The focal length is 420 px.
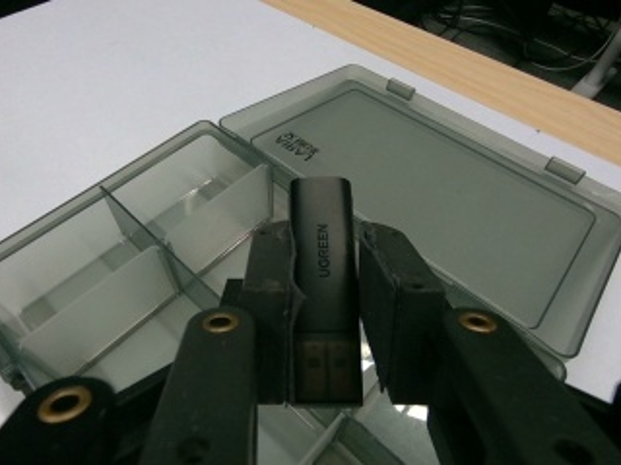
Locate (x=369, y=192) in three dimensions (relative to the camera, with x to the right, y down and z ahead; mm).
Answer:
(33, -23, 243)

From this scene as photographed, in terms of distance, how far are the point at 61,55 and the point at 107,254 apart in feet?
0.68

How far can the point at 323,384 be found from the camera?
0.08 meters

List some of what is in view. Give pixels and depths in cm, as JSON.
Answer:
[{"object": "black USB adapter", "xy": [323, 252], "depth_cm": 9.1}]

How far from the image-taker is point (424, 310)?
0.239ft

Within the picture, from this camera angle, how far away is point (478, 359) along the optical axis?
2.43 inches

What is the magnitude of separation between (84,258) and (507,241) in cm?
21.8

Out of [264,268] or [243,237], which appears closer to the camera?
[264,268]

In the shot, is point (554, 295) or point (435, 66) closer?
point (554, 295)

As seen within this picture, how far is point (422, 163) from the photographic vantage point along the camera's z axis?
0.26 metres

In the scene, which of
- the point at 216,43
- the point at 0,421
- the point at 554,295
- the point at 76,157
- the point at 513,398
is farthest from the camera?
the point at 216,43

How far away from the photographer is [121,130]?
272 mm

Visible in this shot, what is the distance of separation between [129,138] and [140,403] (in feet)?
0.79

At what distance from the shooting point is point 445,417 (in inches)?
2.70

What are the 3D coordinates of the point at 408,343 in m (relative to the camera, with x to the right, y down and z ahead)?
(0.017, 0.020, 0.075)

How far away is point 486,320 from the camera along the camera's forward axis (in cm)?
7.2

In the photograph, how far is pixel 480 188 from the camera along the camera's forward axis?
0.820 feet

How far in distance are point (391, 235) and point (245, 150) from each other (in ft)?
0.43
